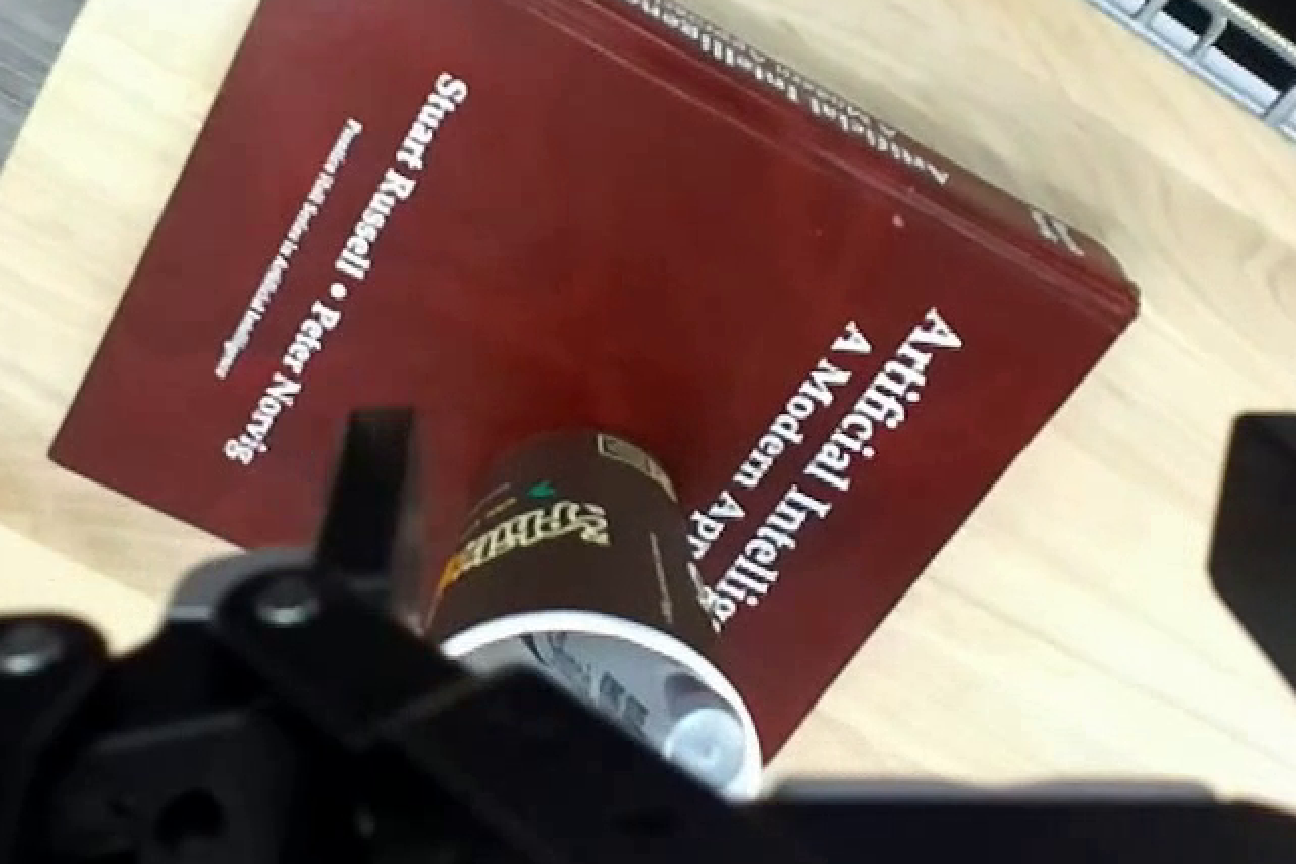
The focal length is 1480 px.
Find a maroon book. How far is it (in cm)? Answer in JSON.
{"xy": [531, 221], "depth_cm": 39.4}
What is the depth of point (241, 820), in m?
0.115
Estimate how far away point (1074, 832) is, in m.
0.093
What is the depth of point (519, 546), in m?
0.356
